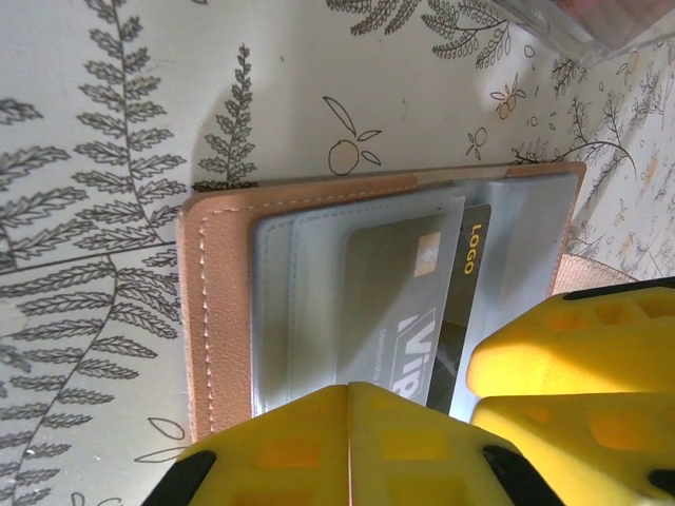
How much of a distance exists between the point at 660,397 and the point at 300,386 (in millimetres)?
75

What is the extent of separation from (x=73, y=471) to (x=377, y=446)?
5.6 cm

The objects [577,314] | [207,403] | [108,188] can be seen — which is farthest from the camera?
[577,314]

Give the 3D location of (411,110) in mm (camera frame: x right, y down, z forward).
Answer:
(17, -35, 100)

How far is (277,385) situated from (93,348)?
0.126 feet

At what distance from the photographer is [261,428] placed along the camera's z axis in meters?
0.071

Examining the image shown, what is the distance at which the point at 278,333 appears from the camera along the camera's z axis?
0.087m

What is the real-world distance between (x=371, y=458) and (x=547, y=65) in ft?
0.432

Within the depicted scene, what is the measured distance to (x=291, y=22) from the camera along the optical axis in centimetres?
7.3

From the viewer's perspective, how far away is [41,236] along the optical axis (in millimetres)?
60

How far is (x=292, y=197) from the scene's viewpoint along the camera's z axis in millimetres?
82

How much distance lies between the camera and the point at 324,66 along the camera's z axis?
0.265 ft

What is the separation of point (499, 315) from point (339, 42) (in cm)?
11.4

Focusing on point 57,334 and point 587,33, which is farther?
point 587,33

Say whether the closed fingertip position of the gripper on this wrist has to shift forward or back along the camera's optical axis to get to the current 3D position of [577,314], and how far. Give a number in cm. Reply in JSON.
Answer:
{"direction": "forward", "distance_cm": 2.4}

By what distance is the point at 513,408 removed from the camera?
9.0 cm

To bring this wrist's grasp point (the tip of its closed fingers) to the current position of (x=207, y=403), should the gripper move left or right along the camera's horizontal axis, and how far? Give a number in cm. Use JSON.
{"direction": "left", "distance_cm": 3.0}

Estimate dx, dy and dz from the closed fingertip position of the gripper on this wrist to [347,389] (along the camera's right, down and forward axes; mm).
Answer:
(0, -6, -8)

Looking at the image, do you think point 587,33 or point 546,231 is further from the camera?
point 546,231

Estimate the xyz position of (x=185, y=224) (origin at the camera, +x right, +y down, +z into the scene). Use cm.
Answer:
(-2.7, -0.5, 7.1)

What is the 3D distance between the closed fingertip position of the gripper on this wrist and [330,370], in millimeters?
10

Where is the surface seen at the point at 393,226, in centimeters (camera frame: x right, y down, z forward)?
(1.3, -0.7, 9.9)

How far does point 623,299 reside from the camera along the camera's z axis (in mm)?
116

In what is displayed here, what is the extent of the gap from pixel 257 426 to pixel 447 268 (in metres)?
0.071

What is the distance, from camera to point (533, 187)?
13.7cm

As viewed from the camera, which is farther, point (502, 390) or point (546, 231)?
point (546, 231)

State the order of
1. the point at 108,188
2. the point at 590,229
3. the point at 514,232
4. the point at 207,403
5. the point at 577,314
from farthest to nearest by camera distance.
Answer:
the point at 590,229 > the point at 514,232 > the point at 577,314 > the point at 207,403 > the point at 108,188
